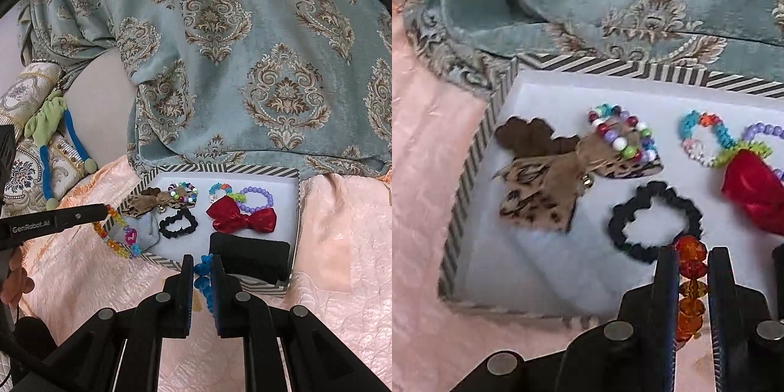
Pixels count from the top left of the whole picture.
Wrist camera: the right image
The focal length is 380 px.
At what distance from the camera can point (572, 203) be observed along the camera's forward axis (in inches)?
9.33

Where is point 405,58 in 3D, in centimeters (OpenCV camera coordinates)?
(-22.1, -14.8, 38.0)

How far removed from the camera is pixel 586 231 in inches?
9.22

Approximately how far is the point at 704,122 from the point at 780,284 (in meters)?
0.16

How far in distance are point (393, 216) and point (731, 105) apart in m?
0.31

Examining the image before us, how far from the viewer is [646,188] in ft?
0.91

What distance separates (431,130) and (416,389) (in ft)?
0.68

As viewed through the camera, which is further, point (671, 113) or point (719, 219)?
point (671, 113)

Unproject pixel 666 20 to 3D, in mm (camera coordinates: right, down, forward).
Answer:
(76, -184, 359)

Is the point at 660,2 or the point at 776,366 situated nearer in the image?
the point at 776,366

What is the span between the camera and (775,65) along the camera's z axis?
14.39 inches

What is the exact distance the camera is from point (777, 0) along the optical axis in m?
0.33

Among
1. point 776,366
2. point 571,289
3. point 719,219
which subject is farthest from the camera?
point 719,219

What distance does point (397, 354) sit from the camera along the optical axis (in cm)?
21.3

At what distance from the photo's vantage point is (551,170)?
234 millimetres

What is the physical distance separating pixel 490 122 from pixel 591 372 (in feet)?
0.83

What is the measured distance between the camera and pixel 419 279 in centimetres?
24.8
